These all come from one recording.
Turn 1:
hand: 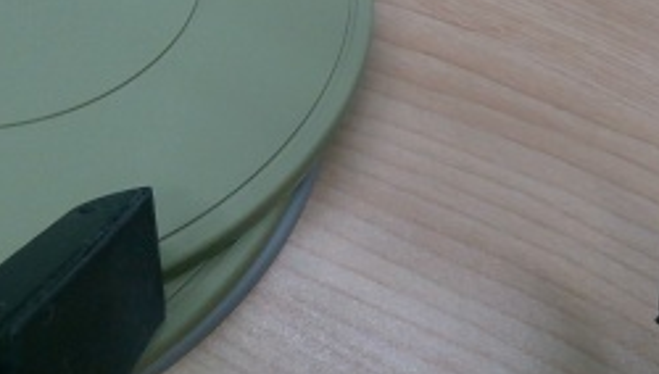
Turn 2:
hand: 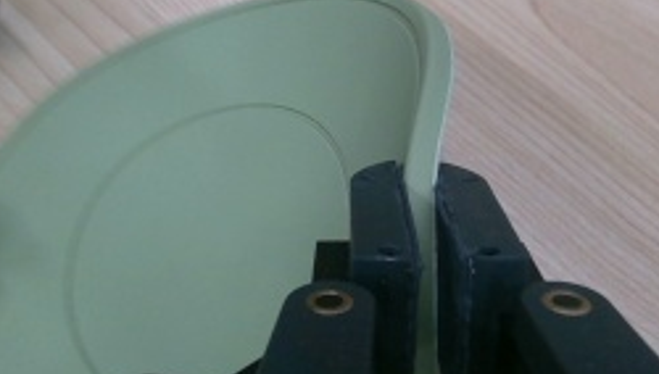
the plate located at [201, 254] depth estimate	15 cm
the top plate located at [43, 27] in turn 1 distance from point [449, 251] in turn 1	10 cm
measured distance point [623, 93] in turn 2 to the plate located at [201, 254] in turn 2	13 cm
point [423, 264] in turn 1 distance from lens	12 cm
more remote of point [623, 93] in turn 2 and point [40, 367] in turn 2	Point [623, 93] in turn 2
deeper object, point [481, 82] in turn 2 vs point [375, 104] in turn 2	Point [481, 82] in turn 2
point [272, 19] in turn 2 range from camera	17 cm
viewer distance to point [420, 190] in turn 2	10 cm
